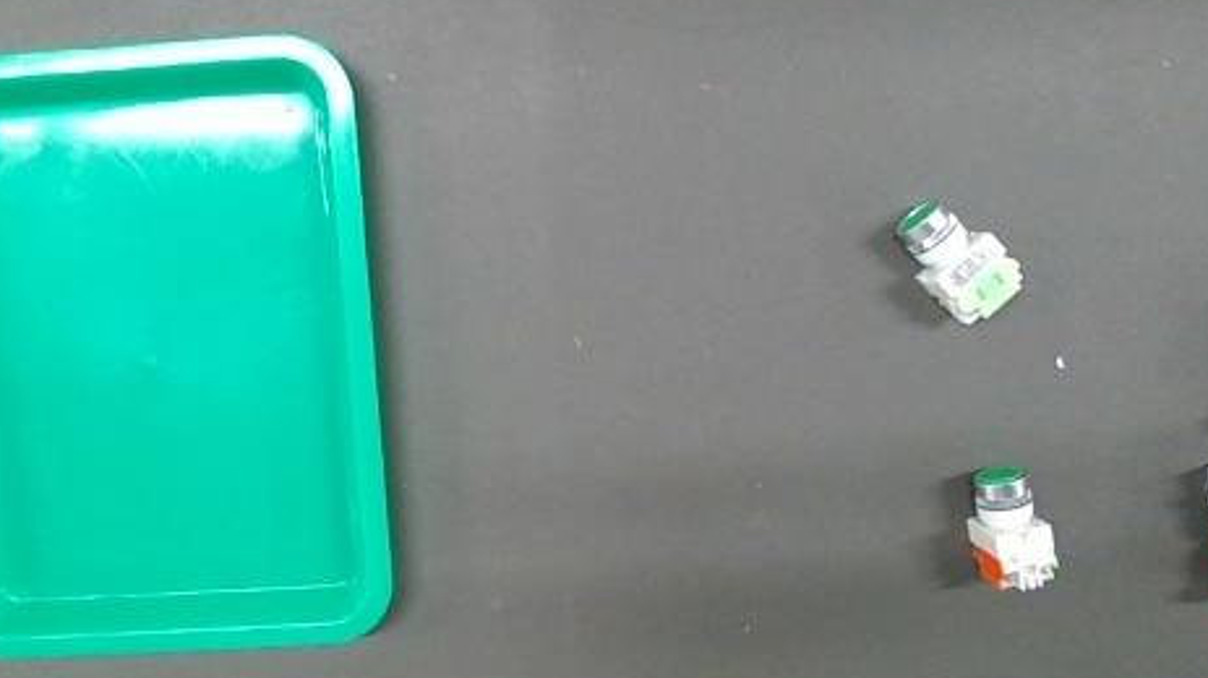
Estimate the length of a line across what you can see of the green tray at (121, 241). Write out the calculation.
Real span ≈ 32.9 cm
Opposite edges: (103, 50), (150, 651)
Span in pixels = √((150 - 103)² + (651 - 50)²) = 603 px
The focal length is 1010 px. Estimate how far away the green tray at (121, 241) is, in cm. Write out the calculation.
Distance = focal length · real span / span in pixels = 1010 · 32.9 / 603 = 55.1 cm
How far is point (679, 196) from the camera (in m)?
0.55
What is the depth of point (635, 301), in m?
0.56
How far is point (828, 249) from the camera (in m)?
0.55
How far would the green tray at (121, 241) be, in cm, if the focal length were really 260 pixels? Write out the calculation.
Distance = focal length · real span / span in pixels = 260 · 32.9 / 603 = 14.2 cm
